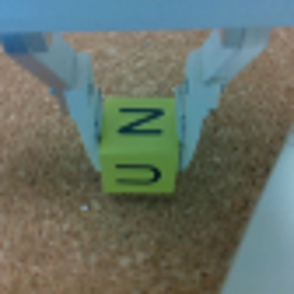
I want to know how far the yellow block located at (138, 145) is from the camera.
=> 0.174 metres.
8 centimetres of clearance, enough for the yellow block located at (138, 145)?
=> Yes.
